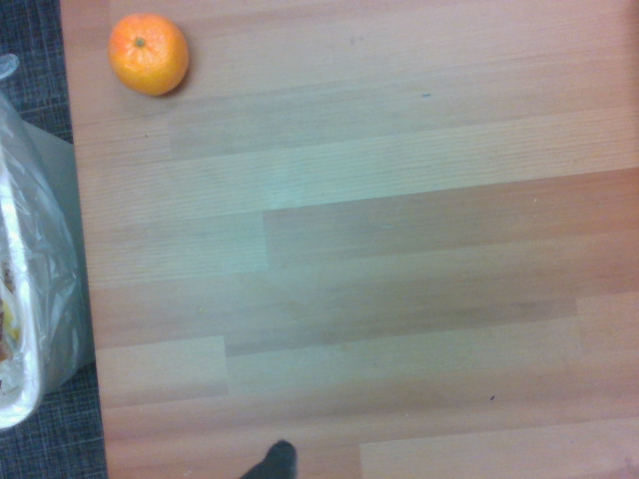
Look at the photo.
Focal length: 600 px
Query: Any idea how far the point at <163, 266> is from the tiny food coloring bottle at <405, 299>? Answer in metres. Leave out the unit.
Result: no tiny food coloring bottle in this image
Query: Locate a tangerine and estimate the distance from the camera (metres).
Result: <147, 53>, 0.420 m
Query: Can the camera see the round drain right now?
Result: no
